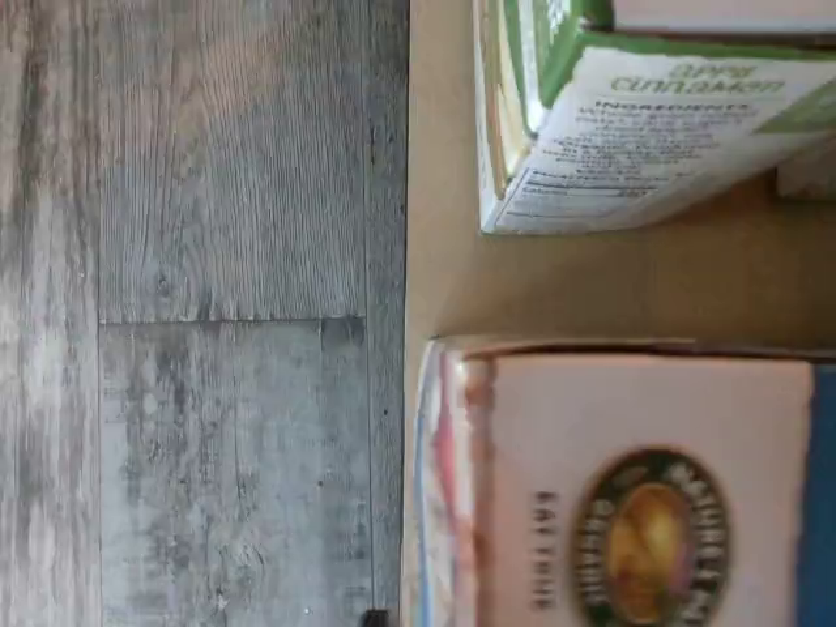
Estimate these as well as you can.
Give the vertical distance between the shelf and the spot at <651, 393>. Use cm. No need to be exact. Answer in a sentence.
Its height is 20 cm.
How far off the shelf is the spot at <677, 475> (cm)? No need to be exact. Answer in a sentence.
It's 20 cm up.
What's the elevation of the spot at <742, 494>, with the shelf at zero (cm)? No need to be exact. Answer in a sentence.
Its height is 20 cm.
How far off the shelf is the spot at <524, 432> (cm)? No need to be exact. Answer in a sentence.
Its height is 20 cm.
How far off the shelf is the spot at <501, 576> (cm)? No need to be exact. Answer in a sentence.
Its height is 20 cm.
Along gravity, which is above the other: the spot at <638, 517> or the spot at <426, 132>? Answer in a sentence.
It's the spot at <638, 517>.
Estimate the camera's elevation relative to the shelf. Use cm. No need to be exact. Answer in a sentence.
The camera is at 30 cm.
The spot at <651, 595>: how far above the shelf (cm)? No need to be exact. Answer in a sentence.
It's 19 cm up.
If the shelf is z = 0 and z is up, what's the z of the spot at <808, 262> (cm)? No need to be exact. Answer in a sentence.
Its height is 0 cm.
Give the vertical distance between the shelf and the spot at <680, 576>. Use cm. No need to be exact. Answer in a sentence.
It's 19 cm up.
